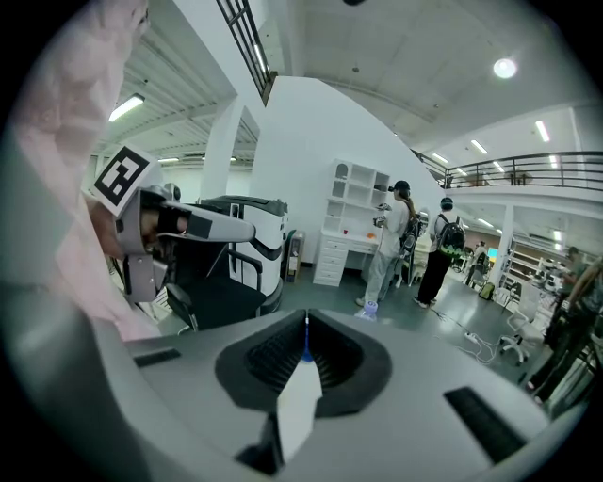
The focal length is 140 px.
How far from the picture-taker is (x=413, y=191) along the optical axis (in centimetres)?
222.0

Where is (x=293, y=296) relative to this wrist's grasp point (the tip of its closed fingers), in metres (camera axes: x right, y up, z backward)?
(-0.160, -0.633, -1.521)

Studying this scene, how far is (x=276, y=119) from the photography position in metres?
1.976

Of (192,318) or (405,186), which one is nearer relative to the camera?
(192,318)

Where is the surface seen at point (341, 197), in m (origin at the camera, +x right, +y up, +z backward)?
(0.531, 0.653, -2.126)

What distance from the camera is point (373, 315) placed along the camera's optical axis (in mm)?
299

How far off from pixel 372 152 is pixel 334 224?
4.739ft

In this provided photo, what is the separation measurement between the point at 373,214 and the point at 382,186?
475 millimetres

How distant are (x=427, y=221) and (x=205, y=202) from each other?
352.3 centimetres

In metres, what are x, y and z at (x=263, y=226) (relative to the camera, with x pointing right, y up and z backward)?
(-0.337, 0.097, -1.053)

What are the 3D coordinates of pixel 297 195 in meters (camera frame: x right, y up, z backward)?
(-0.165, 0.714, -2.245)

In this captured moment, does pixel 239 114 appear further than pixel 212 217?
Yes

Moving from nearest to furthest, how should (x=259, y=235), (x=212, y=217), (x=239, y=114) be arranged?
(x=212, y=217), (x=259, y=235), (x=239, y=114)

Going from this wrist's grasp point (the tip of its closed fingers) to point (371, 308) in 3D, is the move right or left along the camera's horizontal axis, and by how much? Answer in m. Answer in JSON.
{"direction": "right", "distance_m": 0.158}

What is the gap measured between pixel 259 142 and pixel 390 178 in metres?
2.293

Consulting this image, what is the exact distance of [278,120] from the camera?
1984 mm

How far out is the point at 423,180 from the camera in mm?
2188

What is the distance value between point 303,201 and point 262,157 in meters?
1.036

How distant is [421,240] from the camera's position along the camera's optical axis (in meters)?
2.430

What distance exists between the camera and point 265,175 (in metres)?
2.180

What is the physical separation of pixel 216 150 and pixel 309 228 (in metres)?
1.730

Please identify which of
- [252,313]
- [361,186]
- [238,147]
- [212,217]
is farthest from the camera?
[238,147]

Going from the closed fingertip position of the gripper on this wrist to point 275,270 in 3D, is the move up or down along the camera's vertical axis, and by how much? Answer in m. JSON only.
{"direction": "down", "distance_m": 0.237}

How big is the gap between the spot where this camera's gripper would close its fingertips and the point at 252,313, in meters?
0.815

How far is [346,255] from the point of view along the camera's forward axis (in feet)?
6.282

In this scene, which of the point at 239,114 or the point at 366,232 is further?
the point at 366,232

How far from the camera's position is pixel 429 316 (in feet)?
4.708
